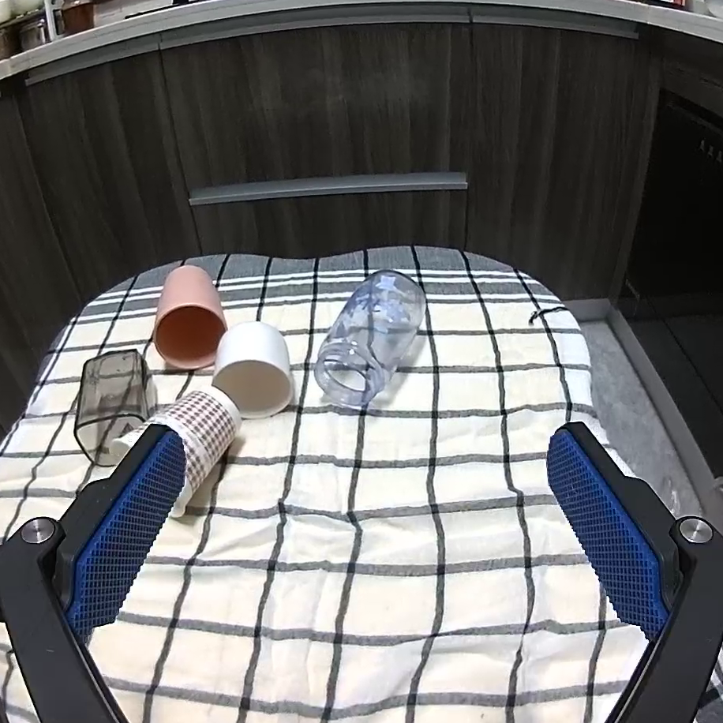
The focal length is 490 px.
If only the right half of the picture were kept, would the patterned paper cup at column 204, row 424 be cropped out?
yes
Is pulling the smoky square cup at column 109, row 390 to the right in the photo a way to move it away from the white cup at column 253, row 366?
no
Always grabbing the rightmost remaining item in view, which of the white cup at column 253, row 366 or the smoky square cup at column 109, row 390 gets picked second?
the smoky square cup
